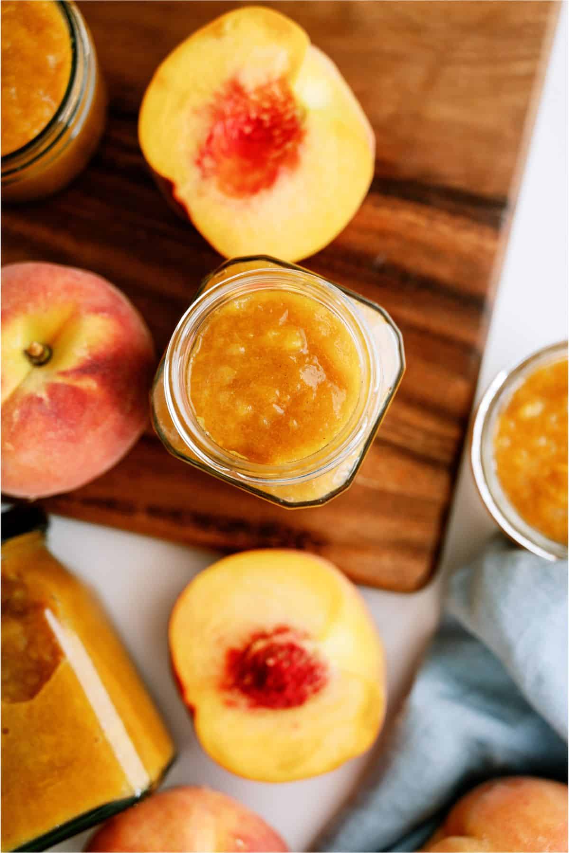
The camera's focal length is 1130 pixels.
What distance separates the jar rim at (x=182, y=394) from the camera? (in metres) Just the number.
0.321
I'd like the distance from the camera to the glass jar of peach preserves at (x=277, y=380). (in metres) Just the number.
0.312
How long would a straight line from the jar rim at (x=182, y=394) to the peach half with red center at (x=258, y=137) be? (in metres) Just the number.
0.091
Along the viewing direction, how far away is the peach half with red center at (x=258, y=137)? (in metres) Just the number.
0.355
